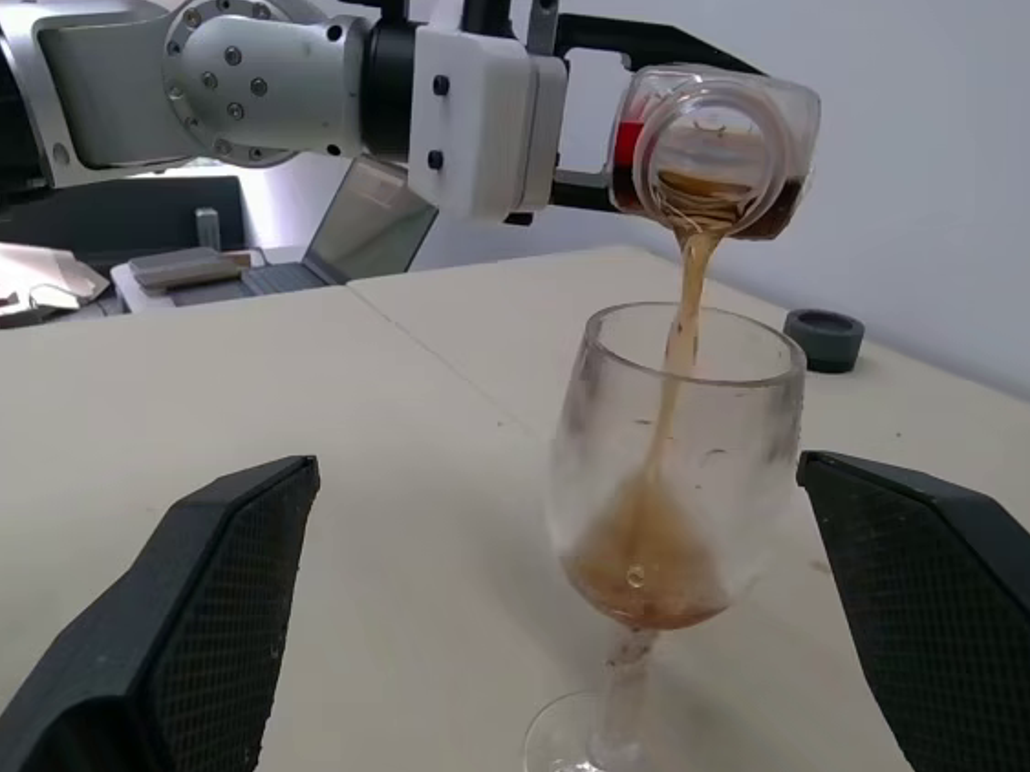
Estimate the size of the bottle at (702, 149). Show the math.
Real span: about 5.0 cm
Opposite edges: (614, 134), (808, 167)
Span in the image = sqrt((808 - 614)^2 + (167 - 134)^2) = 197 px
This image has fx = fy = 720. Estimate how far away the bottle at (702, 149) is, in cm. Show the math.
Depth = focal length * real span / span in the image = 720 * 5.0 / 197 = 18.3 cm
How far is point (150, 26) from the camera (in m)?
0.223
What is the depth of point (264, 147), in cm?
24.6
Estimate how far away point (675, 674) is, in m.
0.299
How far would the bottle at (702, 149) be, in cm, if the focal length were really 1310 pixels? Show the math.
Depth = focal length * real span / span in the image = 1310 * 5.0 / 197 = 33.2 cm
